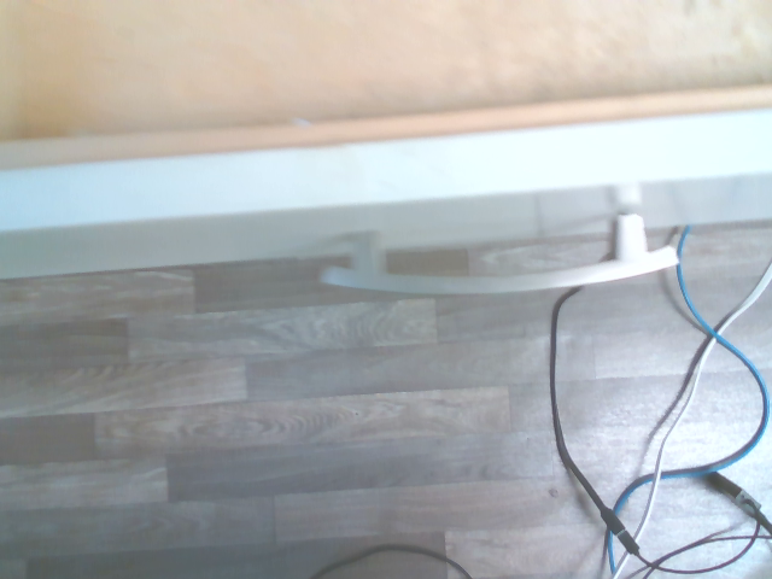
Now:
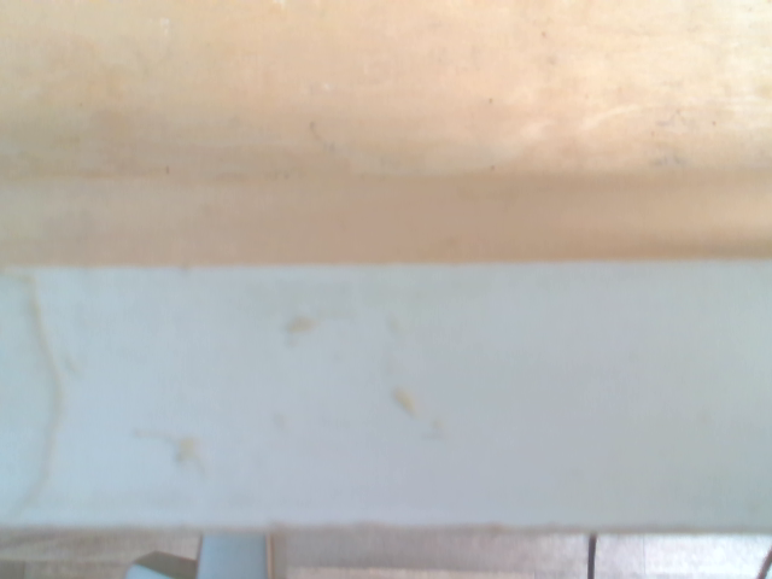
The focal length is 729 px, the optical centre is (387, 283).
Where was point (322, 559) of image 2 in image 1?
[339, 392]
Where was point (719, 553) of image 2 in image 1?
[654, 360]
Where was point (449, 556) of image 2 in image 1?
[440, 381]
